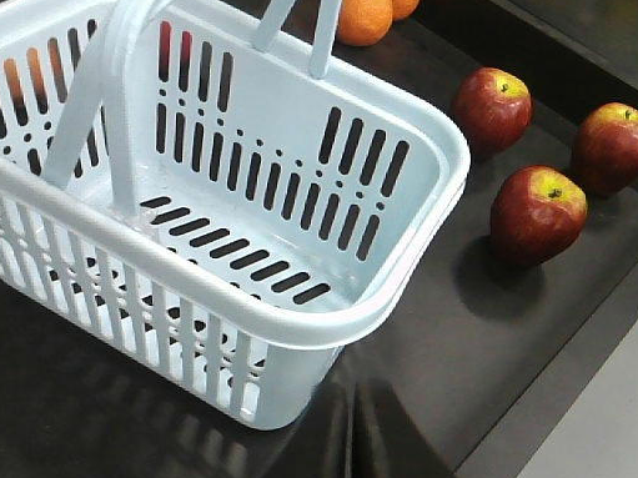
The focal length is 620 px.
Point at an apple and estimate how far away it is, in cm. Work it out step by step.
Position in the image: (538, 210)
Endpoints: (512, 265), (559, 172)
Size in the image = √((559 − 512)² + (265 − 172)²) = 104 px
True size ≈ 8.1 cm
Depth = focal length × true size / size in the image = 620 × 8.1 / 104 = 48.3 cm
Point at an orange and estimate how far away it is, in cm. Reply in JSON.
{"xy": [361, 23], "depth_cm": 66.2}
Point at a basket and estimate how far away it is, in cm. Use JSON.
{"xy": [200, 187], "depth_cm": 47.9}
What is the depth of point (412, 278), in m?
0.483
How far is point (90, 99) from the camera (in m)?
0.237
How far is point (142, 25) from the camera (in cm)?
21.4
